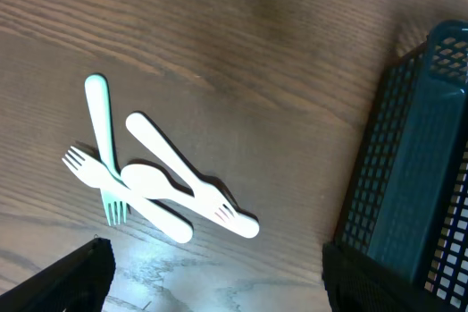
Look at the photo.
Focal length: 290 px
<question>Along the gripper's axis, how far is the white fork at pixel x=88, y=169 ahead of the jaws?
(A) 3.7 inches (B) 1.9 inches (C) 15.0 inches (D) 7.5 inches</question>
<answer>(D) 7.5 inches</answer>
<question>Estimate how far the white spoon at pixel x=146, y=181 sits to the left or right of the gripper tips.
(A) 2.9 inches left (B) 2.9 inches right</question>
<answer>(A) 2.9 inches left</answer>
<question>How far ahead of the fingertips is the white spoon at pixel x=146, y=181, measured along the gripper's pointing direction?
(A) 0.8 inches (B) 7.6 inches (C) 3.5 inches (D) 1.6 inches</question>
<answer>(B) 7.6 inches</answer>
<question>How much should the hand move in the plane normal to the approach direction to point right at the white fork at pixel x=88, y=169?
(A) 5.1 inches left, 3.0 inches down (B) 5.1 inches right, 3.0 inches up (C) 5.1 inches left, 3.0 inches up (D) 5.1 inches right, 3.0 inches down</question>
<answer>(A) 5.1 inches left, 3.0 inches down</answer>
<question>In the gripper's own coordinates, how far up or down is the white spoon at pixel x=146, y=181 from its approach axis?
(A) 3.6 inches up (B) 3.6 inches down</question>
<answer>(B) 3.6 inches down</answer>
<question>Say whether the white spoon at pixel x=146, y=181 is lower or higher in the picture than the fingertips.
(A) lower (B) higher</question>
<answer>(B) higher</answer>
